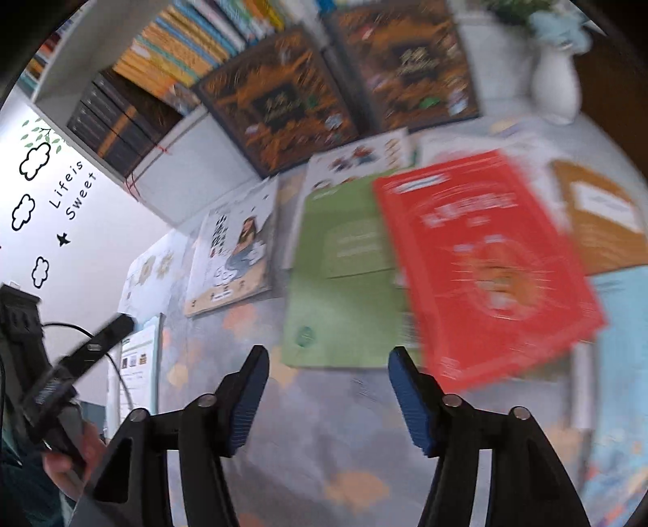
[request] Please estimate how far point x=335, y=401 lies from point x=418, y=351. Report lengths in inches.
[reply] 3.6in
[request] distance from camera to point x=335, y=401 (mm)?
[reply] 214mm
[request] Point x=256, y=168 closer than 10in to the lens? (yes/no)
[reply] no
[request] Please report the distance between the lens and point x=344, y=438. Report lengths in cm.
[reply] 19.6cm
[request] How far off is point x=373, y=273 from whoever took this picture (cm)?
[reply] 23.1cm
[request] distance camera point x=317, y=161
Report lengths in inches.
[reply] 14.8in
